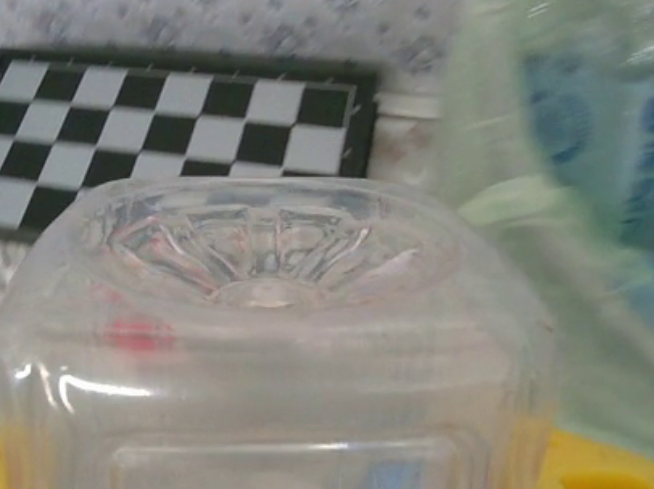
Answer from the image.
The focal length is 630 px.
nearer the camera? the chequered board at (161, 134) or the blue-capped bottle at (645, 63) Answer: The blue-capped bottle is in front.
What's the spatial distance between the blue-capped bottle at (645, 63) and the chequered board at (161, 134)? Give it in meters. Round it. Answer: I'd say 0.37 m.
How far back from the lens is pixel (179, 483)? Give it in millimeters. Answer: Estimated at 59 mm.
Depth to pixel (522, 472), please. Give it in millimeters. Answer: Estimated at 74 mm.
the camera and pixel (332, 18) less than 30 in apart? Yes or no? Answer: Yes.
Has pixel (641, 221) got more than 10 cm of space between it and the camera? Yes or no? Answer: Yes.
